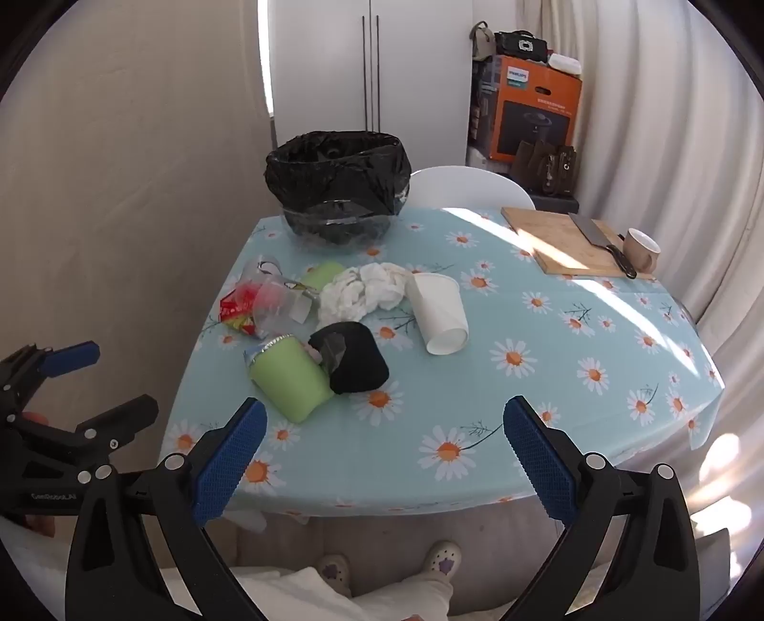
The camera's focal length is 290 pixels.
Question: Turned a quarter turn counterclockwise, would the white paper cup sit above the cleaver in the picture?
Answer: No.

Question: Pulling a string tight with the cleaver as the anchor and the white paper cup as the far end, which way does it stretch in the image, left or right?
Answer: Left.

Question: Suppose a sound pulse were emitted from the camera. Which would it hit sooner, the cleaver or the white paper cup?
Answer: The white paper cup.

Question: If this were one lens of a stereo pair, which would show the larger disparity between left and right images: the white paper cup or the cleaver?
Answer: The white paper cup.

